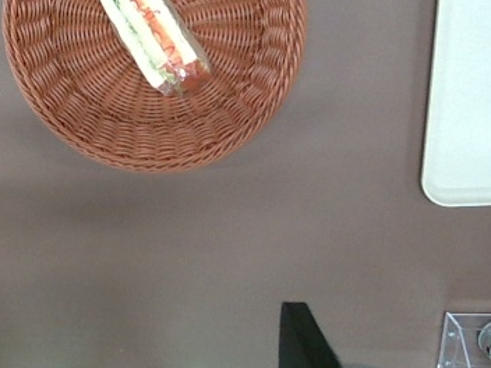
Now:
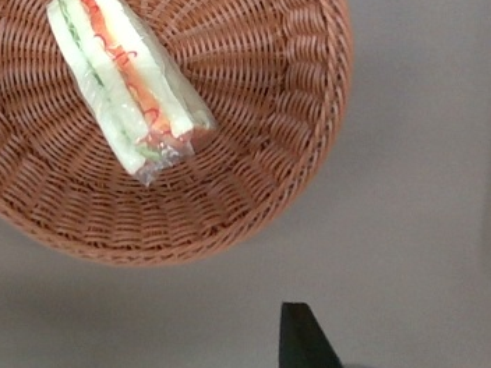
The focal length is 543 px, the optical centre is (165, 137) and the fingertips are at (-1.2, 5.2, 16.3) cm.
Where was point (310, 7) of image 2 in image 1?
out of view
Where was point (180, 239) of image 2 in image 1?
[184, 153]
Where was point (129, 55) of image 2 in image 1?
[154, 12]
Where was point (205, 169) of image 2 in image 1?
[203, 106]
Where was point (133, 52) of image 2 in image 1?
[157, 11]
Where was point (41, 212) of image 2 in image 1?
[83, 132]
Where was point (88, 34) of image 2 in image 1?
out of view
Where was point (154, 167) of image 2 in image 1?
[170, 84]
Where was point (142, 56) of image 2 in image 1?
[164, 13]
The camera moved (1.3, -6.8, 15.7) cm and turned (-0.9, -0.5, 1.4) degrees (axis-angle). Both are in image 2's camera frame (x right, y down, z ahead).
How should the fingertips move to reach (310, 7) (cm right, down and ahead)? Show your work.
In image 1: out of view, so can't triangulate
Depth ≈ 35.7 cm
Right of the camera = (x - centre x) · depth / focal length = (310 - 165) · 35.7 / 543 = 9.5 cm
Down from the camera = (y - centre y) · depth / focal length = (7 - 137) · 35.7 / 543 = -8.5 cm
From the fingertips = (right, down, depth) - fingertips = (9.5, -8.5, 35.7) - (-1.2, 5.2, 16.3) = (10.7, -13.7, 19.4) cm
If I closed now, would that point be between the fingertips? no
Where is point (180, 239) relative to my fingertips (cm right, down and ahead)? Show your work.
In image 1: (184, 153)
Lens distortion: small
Corrected for the turn = (184, 153) rotated by (0.9, 0.5, -1.4) degrees = (189, 144)
Disparity in y = 144 - 239 = -95 px
Pixels from centre = 144 - 137 = 7 px
Depth = (focal length · move down - pixels from centre · move ahead) / disparity = (543 · (-6.8) - 7 · 15.7) / (-95) = (-3692.4 - 109.9) / (-95) = -3802.3 / (-95) = 40.0 cm
Right of the camera = (x - centre x) · depth / focal length = (180 - 165) · 40.0 / 543 = 1.1 cm
Down from the camera = (y - centre y) · depth / focal length = (239 - 137) · 40.0 / 543 = 7.5 cm
From the fingertips = (right, down, depth) - fingertips = (1.1, 7.5, 40.0) - (-1.2, 5.2, 16.3) = (2.3, 2.3, 23.7) cm
If I closed now, would that point be between the fingertips? no
